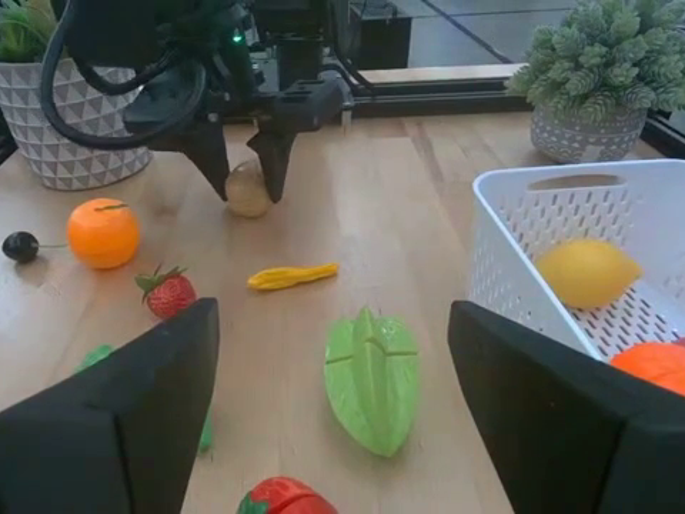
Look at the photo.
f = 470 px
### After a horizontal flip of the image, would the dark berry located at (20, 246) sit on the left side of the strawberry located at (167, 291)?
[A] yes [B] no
[B] no

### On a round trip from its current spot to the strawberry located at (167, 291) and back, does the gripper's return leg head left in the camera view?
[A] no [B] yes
[A] no

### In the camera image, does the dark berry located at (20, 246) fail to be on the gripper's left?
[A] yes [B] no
[B] no

